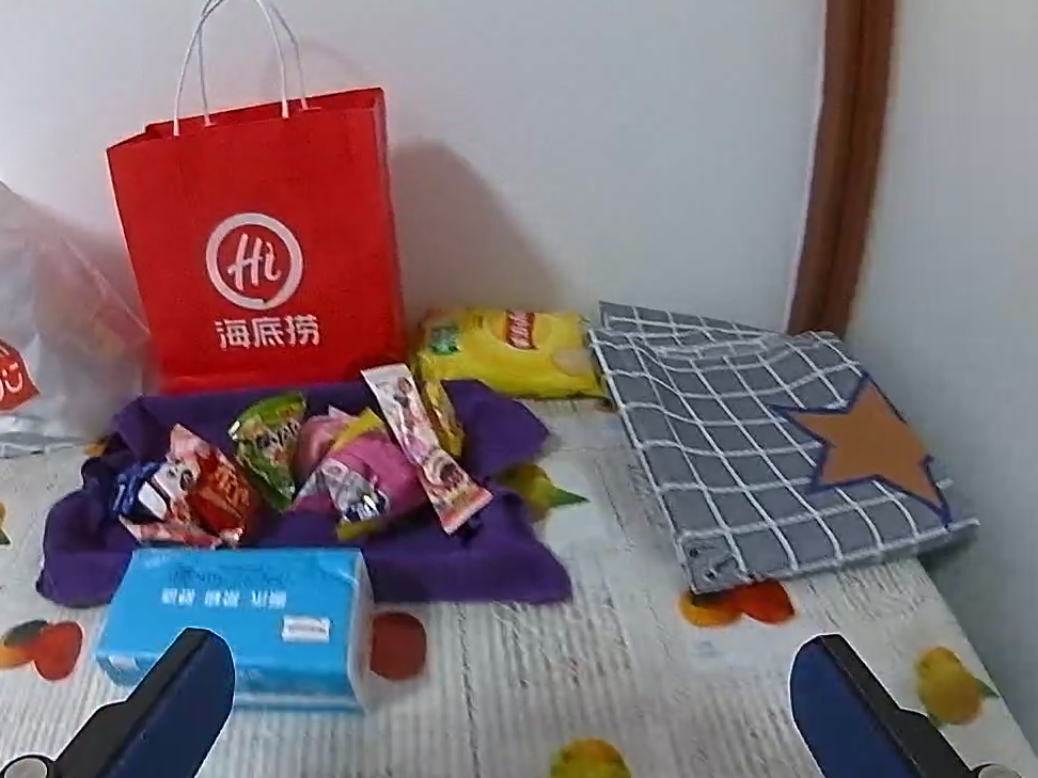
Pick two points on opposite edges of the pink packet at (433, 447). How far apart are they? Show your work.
Physical size ≈ 12.2 cm
Endpoints: (389, 365), (470, 517)
Apparent size = √((470 - 389)² + (517 - 365)²) = 172 px
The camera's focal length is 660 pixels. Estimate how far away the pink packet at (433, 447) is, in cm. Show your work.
Depth = focal length × physical size / apparent size = 660 × 12.2 / 172 = 46.8 cm
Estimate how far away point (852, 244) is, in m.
0.621
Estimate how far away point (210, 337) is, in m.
0.525
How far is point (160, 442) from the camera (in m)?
0.535
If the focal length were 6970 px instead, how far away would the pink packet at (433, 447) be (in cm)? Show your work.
Depth = focal length × physical size / apparent size = 6970 × 12.2 / 172 = 494.4 cm
